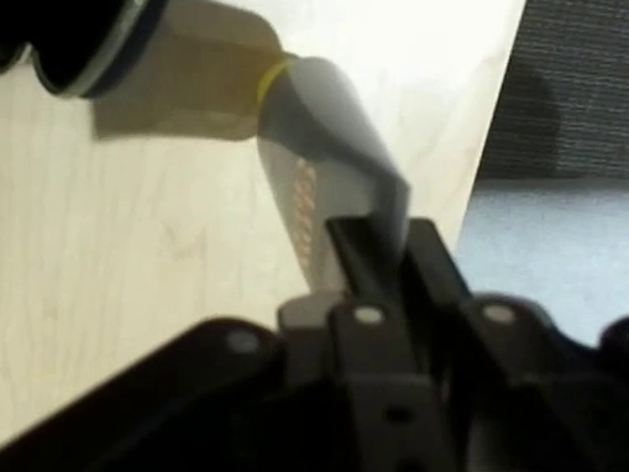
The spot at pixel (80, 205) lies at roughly 27.6 cm from the camera.
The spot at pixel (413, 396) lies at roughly 10.5 cm from the camera.
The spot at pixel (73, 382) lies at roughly 30.4 cm from the camera.
